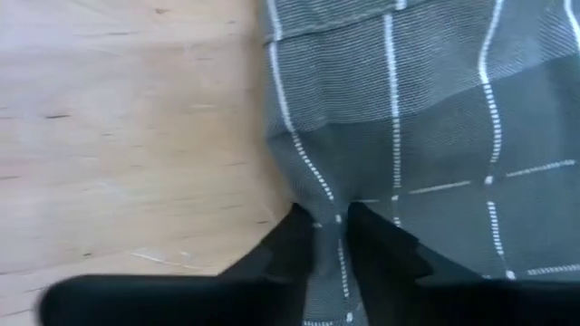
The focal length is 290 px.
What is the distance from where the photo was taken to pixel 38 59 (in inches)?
3.02

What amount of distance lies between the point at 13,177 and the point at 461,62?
0.454 ft

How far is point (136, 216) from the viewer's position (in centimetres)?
8.8

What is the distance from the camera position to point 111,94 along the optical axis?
82 millimetres

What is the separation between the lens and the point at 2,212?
7.9 centimetres

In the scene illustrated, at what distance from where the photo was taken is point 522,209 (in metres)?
0.11

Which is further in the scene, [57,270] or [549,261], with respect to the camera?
[549,261]

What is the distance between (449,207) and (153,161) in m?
0.10

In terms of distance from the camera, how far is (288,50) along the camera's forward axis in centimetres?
9.0

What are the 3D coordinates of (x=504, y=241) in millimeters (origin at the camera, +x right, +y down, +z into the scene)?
(81, 29, 111)

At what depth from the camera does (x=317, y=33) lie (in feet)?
0.30

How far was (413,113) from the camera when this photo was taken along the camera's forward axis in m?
0.10

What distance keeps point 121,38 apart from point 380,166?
8.8cm

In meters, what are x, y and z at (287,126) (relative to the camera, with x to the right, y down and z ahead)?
(-0.002, -0.013, 0.093)

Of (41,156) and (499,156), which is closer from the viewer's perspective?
(41,156)

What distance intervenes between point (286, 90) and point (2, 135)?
0.255ft

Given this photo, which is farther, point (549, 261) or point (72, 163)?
point (549, 261)

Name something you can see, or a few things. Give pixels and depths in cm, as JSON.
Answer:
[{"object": "checked cloth", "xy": [409, 136], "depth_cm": 9.9}, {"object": "towel", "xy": [331, 237], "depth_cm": 9.9}]
